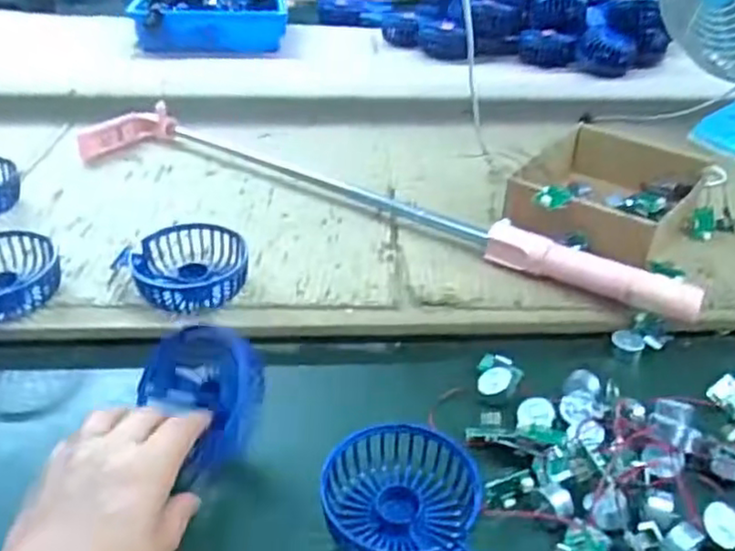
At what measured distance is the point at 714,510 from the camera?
38.6cm

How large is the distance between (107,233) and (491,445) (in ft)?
1.275

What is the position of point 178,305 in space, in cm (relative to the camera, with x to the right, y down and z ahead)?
(-14.6, 2.3, 52.1)

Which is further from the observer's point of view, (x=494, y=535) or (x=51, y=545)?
(x=494, y=535)

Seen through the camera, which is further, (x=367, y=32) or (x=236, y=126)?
(x=367, y=32)

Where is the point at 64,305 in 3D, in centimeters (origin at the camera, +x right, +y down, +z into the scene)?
(-23.7, 2.3, 52.9)

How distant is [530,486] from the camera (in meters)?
0.406

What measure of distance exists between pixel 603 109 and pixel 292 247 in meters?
0.483

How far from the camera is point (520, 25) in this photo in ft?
3.489

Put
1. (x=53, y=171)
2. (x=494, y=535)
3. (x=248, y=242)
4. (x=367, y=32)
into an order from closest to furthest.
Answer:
(x=494, y=535) → (x=248, y=242) → (x=53, y=171) → (x=367, y=32)

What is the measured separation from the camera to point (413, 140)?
2.640ft

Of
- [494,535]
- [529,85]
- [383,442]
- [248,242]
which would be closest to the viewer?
[494,535]

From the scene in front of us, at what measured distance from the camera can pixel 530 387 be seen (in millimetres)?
496

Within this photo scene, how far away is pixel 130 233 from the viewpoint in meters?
0.615

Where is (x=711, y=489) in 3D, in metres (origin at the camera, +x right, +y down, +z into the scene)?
(0.211, 0.131, 0.416)

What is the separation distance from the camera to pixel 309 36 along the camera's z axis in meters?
1.125

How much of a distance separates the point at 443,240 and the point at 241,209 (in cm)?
19.8

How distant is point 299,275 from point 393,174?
0.210m

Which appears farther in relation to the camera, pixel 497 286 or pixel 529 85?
pixel 529 85

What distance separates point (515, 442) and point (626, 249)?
21.4 cm

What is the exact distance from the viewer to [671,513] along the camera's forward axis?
38.3 cm

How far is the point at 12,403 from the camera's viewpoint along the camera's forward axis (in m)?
0.533

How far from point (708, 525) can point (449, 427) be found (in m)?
0.161
